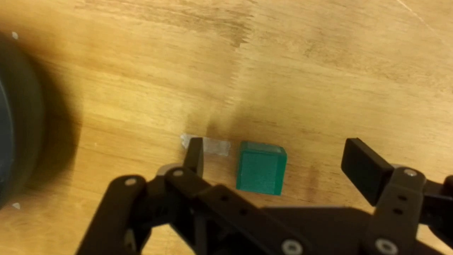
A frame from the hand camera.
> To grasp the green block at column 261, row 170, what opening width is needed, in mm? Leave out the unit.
34
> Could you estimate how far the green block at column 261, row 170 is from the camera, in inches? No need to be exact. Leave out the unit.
7
